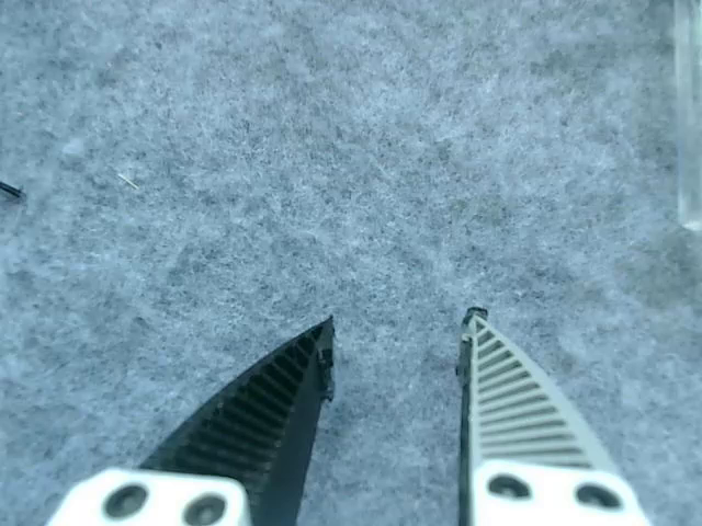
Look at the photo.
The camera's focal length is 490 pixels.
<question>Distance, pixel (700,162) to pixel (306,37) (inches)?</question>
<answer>4.4</answer>
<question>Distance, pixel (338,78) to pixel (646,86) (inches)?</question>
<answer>3.3</answer>
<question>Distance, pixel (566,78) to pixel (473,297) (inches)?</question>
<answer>2.6</answer>
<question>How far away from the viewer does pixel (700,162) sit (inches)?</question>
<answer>5.3</answer>
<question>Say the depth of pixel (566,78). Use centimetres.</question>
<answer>13.5</answer>
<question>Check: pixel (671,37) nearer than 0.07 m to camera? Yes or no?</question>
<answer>No</answer>
